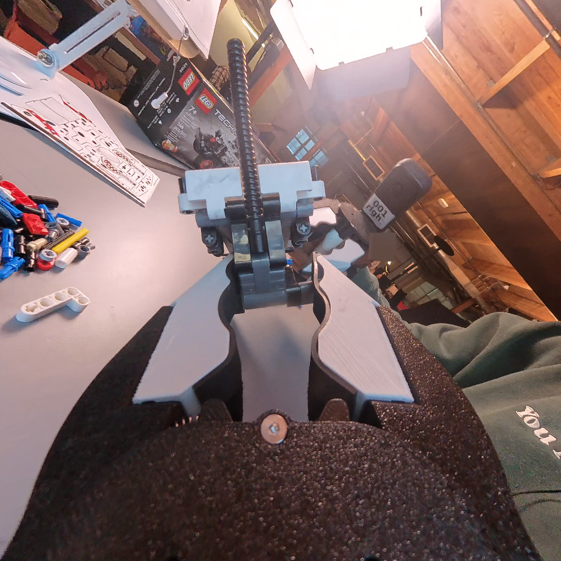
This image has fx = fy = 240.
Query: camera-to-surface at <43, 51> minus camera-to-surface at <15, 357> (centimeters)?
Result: ~16.4 centimetres.
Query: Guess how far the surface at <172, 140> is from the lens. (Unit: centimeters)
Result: ~43.3 centimetres.
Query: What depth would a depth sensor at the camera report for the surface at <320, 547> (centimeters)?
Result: ~3.8 centimetres.
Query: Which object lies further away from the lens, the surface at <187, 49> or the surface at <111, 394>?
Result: The surface at <187, 49>.
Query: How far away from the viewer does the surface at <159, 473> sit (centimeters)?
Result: ~4.5 centimetres.
